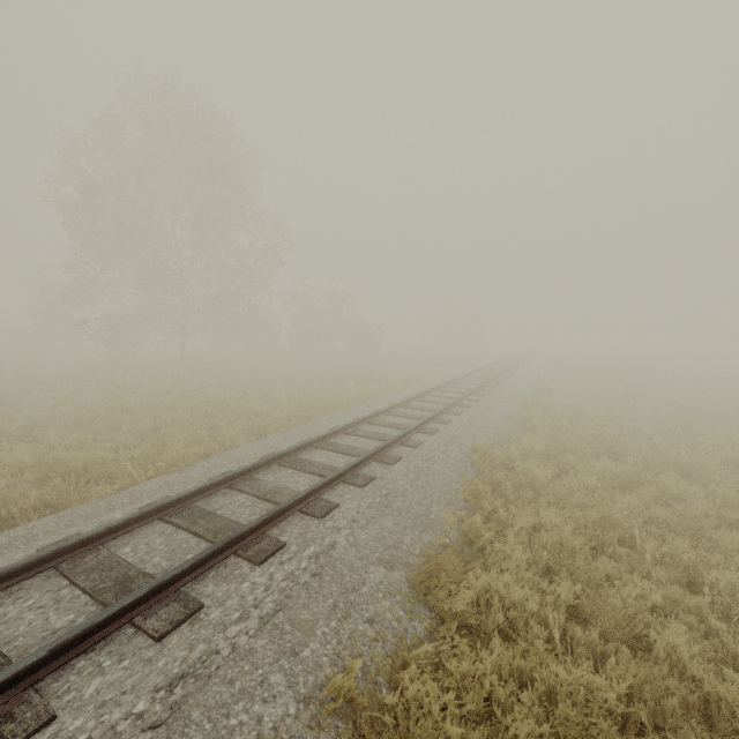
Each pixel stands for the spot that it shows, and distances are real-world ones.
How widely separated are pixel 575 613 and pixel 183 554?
4.99 metres

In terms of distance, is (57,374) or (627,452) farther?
(57,374)

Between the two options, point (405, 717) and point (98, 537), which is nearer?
point (405, 717)

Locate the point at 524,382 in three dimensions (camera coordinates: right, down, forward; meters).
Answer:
(8.38, 0.72, 19.94)

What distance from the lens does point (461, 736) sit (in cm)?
301

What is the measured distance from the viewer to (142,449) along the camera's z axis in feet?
27.7

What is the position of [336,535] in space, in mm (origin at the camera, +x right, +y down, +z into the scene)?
(-462, 2325, 5184)

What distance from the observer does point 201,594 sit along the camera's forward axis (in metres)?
3.94

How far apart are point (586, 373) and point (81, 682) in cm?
2852

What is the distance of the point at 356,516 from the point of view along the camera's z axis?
5.68m

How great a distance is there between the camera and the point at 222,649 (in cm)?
340

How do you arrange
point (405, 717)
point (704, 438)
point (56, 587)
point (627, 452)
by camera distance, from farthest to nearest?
point (704, 438)
point (627, 452)
point (56, 587)
point (405, 717)

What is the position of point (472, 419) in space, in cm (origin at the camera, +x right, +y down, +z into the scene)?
(327, 159, 1170)

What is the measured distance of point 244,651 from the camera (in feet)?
11.3

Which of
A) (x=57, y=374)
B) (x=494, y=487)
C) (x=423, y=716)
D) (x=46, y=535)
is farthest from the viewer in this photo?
(x=57, y=374)

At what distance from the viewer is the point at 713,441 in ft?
33.1

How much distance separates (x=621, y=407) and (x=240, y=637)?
52.6 feet

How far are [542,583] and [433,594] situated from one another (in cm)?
143

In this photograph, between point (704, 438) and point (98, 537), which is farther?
point (704, 438)

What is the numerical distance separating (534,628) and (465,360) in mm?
25602

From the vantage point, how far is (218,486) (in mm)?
6250

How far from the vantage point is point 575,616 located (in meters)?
4.64

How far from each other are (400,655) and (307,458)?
455 centimetres
